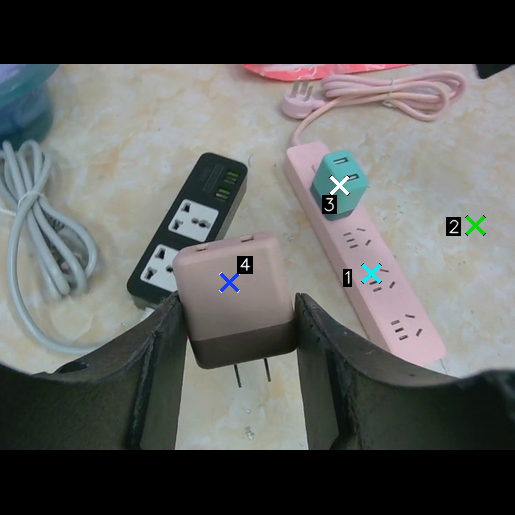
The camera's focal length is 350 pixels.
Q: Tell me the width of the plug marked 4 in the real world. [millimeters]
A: 39
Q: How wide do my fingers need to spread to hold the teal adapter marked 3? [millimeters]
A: 46
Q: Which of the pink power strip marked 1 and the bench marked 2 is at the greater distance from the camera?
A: bench
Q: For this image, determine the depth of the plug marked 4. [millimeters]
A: 124
